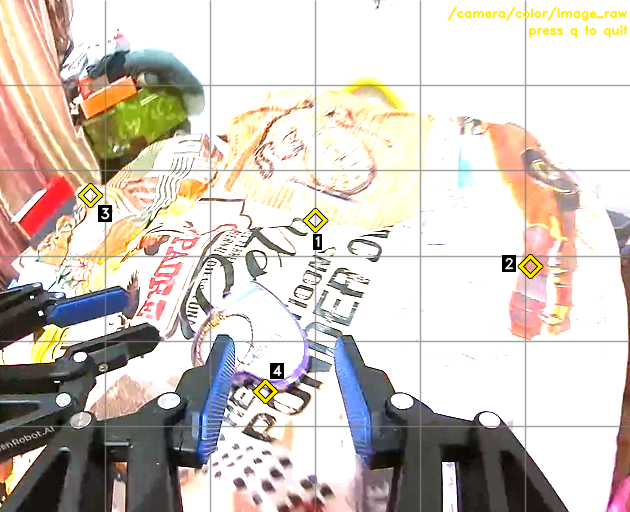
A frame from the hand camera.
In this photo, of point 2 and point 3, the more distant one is point 3.
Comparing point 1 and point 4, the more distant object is point 1.
